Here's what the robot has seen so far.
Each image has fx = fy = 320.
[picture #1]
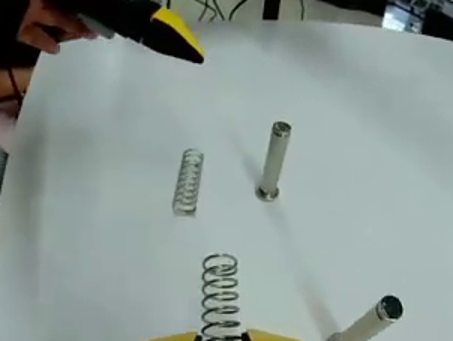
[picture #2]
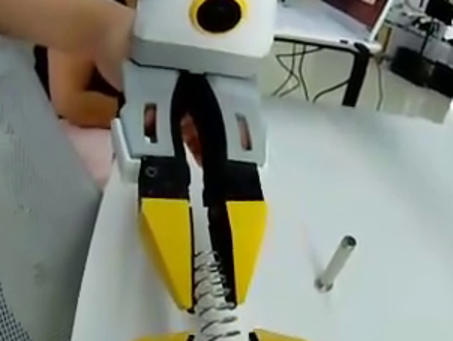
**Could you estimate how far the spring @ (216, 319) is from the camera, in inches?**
4.6 inches.

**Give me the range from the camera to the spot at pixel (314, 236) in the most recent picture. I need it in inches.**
11.8 inches.

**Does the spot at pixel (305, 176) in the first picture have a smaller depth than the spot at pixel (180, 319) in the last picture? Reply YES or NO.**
NO.

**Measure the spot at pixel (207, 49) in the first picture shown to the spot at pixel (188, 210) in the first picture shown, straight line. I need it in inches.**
11.6 inches.

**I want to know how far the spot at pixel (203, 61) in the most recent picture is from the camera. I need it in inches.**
6.6 inches.

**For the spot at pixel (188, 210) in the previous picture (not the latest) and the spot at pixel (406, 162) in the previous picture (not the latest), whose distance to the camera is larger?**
The spot at pixel (406, 162) in the previous picture (not the latest).

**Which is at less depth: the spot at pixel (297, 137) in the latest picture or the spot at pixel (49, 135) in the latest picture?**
The spot at pixel (49, 135) in the latest picture.

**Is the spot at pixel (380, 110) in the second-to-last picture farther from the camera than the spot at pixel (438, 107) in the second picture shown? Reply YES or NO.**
NO.

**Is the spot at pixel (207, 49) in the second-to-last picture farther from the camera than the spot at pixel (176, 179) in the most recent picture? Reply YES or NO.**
YES.

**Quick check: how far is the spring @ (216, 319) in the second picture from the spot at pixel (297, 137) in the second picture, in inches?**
15.0 inches.

